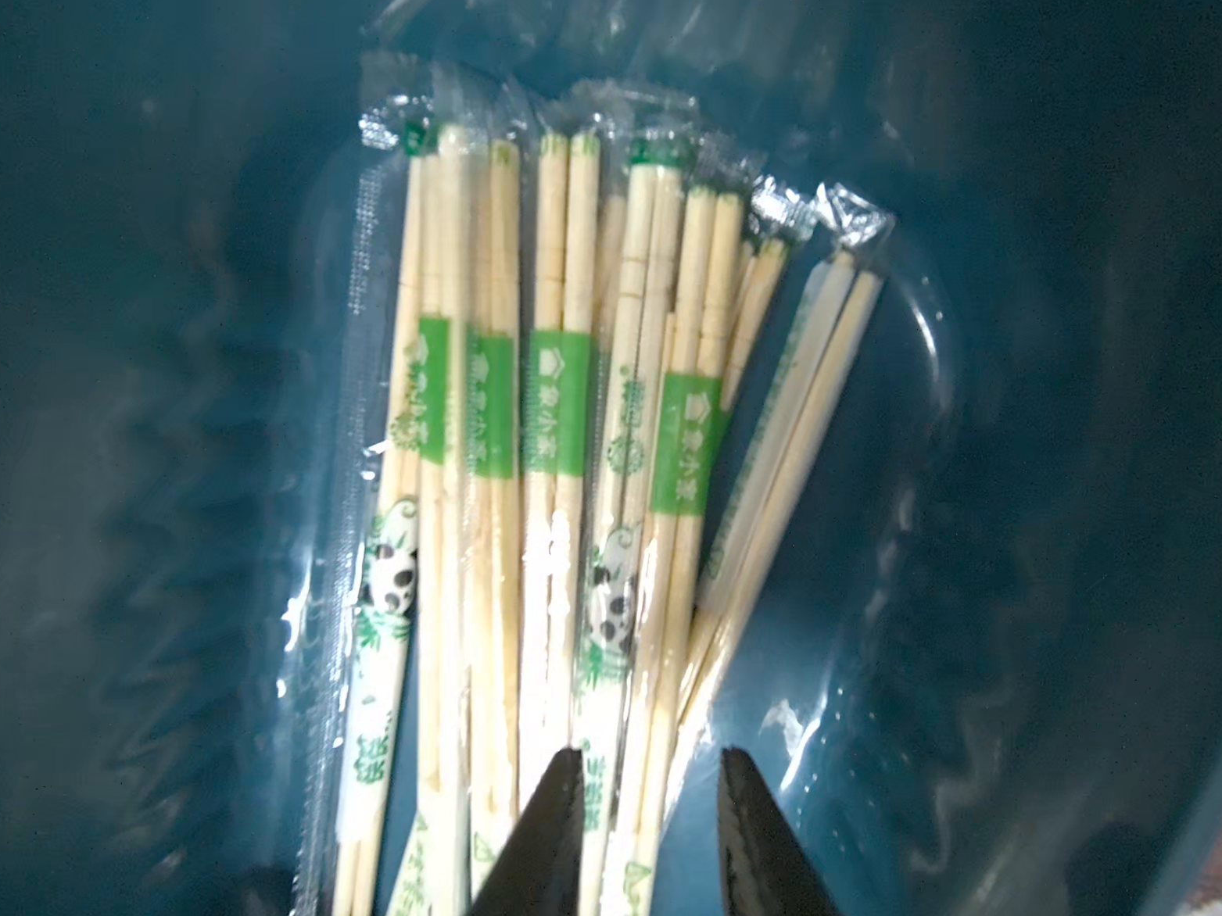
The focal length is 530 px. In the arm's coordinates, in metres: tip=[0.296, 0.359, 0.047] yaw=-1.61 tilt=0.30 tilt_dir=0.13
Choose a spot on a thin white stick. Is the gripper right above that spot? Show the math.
Thin white stick: at (729, 624)
Going straight down, the gripper lands at: (658, 693)
Offset right in the image: about 0.017 m
Offset up in the image: about 0.013 m
Image right, in the arm's axes = (cos(yaw), sin(yaw)) = (cos(-1.61), sin(-1.61)) = (-0.039, -0.999)
Image up, in the arm's axes = (-sin(yaw), cos(yaw)) = (0.999, -0.039)
Move = offset right * image right + offset up * image up = 0.017 * (-0.039, -0.999) + 0.013 * (0.999, -0.039) = (0.012, -0.017) m
Target = tip + move = (0.296, 0.359) + (0.012, -0.017) = (0.308, 0.342) m
Distance to move = sqrt(0.012^2 + (-0.017)^2) = 0.021 m
Lined up (within 0.02 m)? 0.021 >= 0.02, so no
